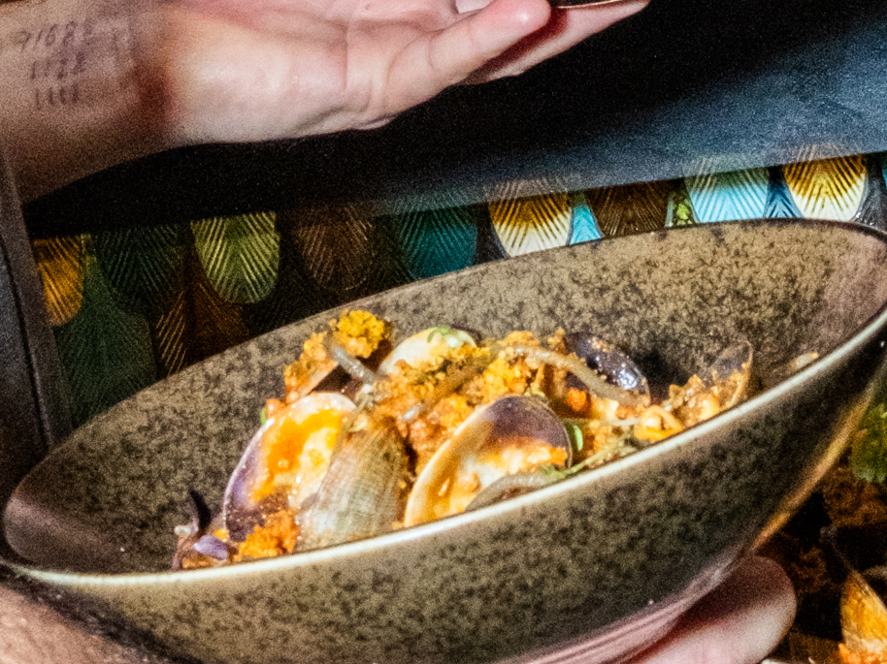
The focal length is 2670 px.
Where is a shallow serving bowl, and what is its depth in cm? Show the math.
Position in the image: (506, 552)
Endpoints: (17, 566), (880, 351)
Size in the image = √((880 - 17)² + (566 - 351)²) = 889 px
True size ≈ 26.1 cm
Depth = focal length · true size / size in the image = 2670 · 26.1 / 889 = 78.4 cm
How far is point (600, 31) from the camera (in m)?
1.10
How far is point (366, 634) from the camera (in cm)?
75.9
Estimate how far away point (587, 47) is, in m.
1.10
